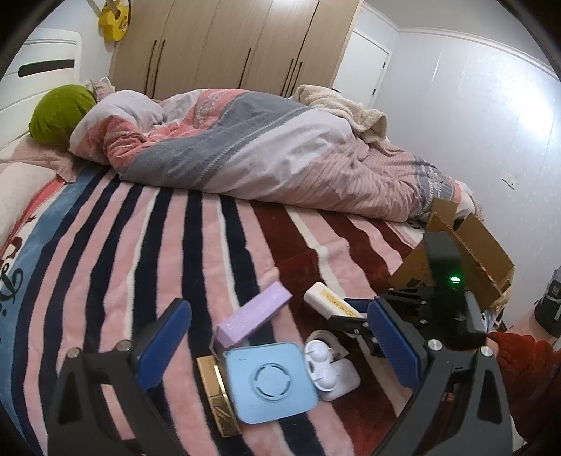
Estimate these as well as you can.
(1) How far away from the viewer does the point at (431, 235) sit in cm? Format: JSON
Solution: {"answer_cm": 17.9}
(2) Work out which of the point at (375, 232) and the point at (147, 310) is closer to the camera. Format: JSON
Solution: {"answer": "point at (147, 310)"}
(3) Distance of the point at (292, 147) from camera < 61cm? Format: JSON
Solution: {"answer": true}
